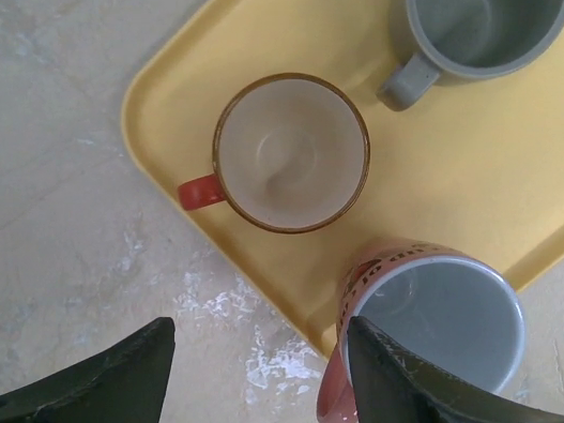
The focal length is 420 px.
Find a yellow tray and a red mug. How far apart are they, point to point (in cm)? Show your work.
Yellow tray: pixel (500, 170), depth ≈ 22.8 cm
Red mug: pixel (291, 136), depth ≈ 22.2 cm
Gap in the image plane ≈ 11.7 cm
Depth gap = 22.8 - 22.2 = 0.6 cm
Distance = √(gap in the image plane² + depth gap²) = √(11.7² + 0.6²) = 11.7 cm
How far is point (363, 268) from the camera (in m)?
0.176
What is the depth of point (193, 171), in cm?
22.6
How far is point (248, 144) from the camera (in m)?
0.221
